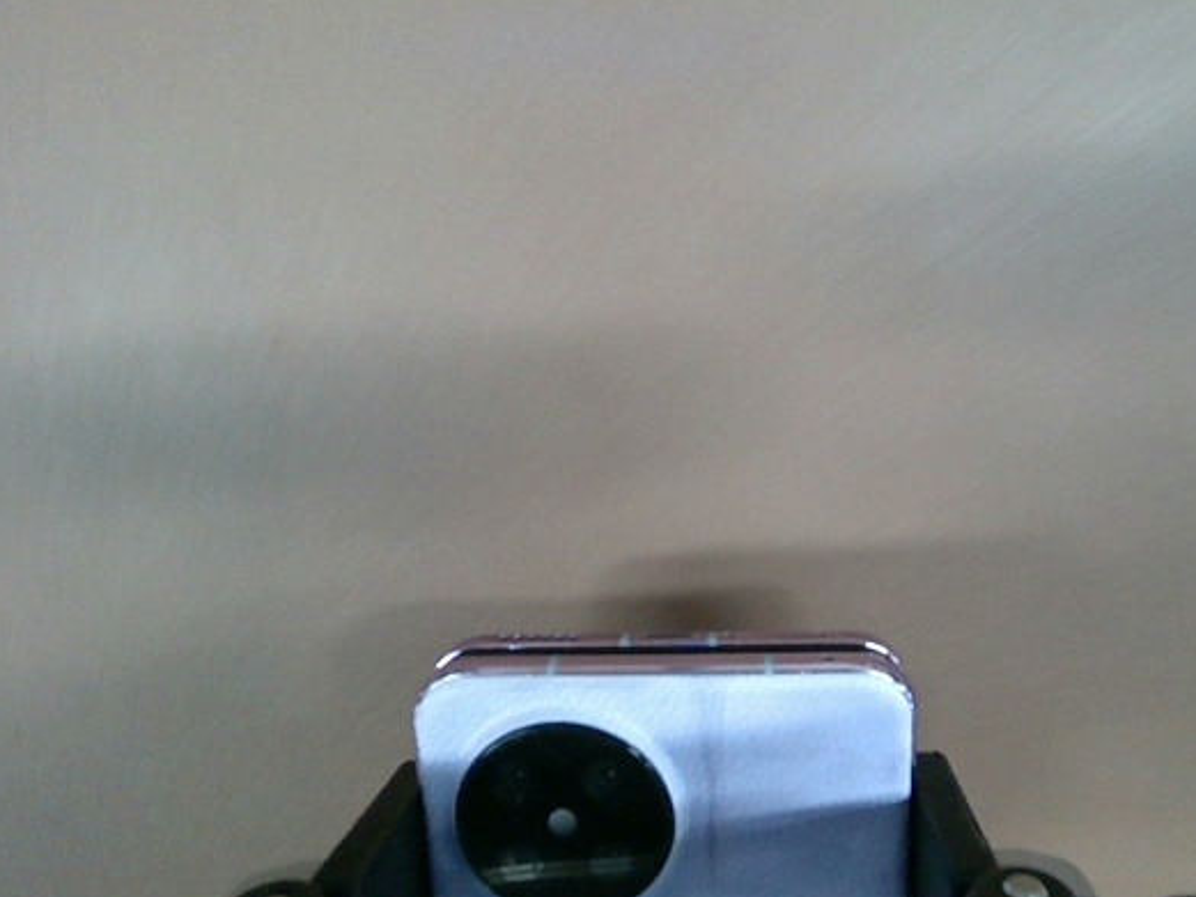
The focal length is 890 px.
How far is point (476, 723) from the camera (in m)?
0.126
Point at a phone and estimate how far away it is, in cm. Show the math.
Location: (666, 824)
Edge pixels: (428, 819), (907, 819)
Size in pixels = 907 − 428 = 479 px
True size ≈ 7.0 cm
Distance = focal length × true size ÷ size in pixels = 890 × 7.0 ÷ 479 = 13.0 cm
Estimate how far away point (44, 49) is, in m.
0.154
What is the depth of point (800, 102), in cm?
16.0
